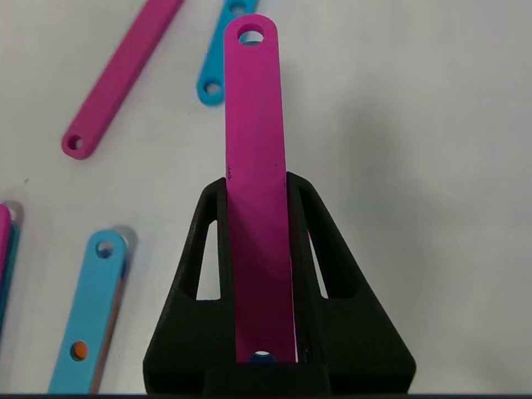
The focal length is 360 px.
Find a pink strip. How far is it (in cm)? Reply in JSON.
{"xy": [254, 110], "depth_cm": 12.7}
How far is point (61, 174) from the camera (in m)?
0.207
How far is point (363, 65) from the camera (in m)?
0.194
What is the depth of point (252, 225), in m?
0.122
